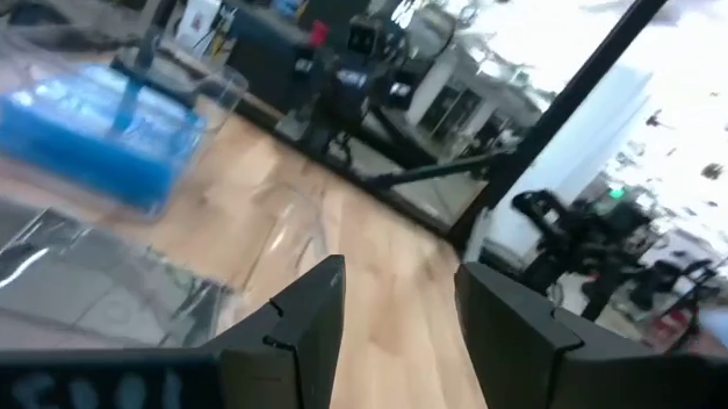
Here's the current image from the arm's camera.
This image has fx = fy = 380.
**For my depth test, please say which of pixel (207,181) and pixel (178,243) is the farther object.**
Pixel (207,181).

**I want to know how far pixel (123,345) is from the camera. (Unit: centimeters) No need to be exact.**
~20 cm.

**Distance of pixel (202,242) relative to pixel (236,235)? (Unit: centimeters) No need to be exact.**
~3 cm.

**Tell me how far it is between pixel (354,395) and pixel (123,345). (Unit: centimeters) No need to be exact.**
~15 cm.

